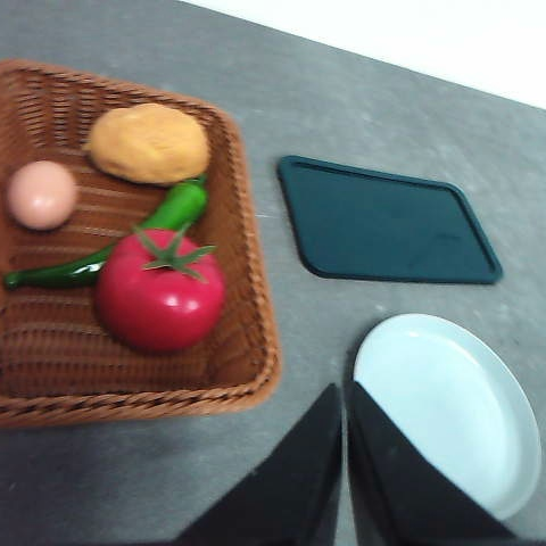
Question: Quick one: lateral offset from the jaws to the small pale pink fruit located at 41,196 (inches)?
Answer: 8.3 inches left

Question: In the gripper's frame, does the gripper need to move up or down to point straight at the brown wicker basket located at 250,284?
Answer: down

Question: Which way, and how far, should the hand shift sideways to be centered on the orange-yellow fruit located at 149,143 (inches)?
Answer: 6.1 inches left

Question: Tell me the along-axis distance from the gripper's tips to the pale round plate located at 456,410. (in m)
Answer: 0.291 metres

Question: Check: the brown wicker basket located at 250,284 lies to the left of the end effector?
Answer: yes

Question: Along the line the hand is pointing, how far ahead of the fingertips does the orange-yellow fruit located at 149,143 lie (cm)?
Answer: 31.0 centimetres

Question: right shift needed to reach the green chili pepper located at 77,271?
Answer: no

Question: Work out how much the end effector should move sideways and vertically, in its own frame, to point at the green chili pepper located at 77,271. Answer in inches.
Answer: 7.2 inches left, 2.0 inches down

